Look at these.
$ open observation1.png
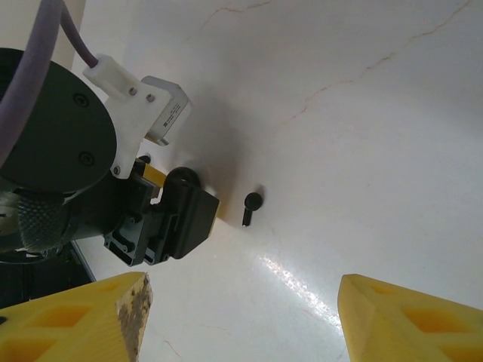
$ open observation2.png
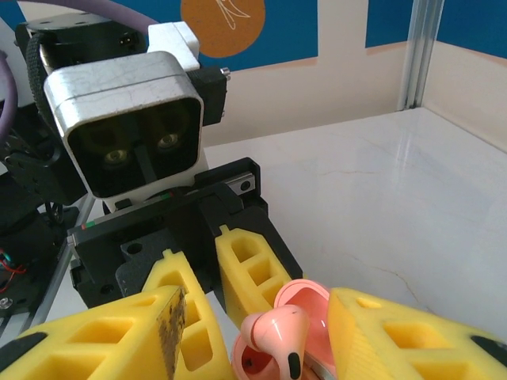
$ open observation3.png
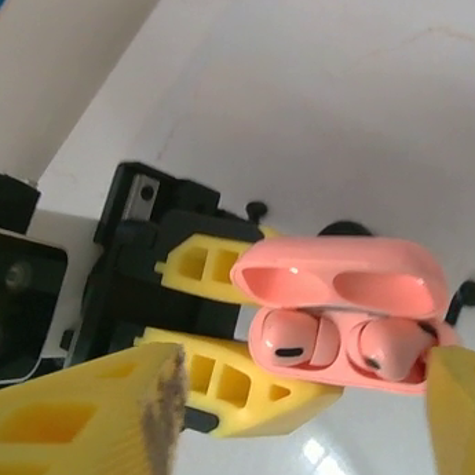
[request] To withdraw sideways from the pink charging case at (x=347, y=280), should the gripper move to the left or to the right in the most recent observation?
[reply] left
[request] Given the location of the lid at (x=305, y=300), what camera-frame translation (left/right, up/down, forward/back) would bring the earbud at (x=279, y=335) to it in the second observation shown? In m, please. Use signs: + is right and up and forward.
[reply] [+0.009, +0.006, +0.009]
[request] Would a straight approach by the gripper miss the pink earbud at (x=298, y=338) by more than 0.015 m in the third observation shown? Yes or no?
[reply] yes
